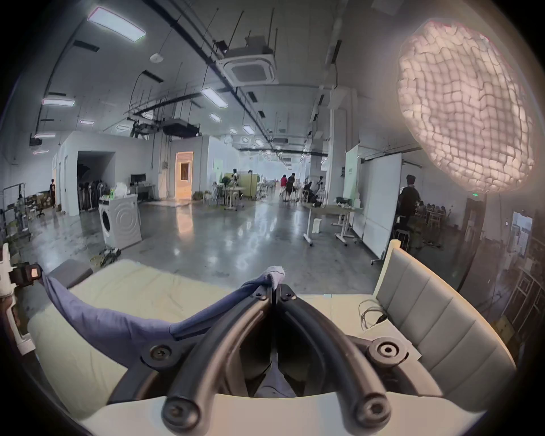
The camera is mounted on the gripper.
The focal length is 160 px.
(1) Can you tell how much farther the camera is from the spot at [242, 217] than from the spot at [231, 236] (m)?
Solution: Approximately 1.50 m.
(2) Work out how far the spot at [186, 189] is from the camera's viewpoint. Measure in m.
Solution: Around 6.70 m.
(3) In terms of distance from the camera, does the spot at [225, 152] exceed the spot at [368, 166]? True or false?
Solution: True.
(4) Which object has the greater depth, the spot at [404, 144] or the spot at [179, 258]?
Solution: The spot at [404, 144] sits farther back.
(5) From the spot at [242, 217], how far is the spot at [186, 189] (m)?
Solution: Looks like 3.93 m.
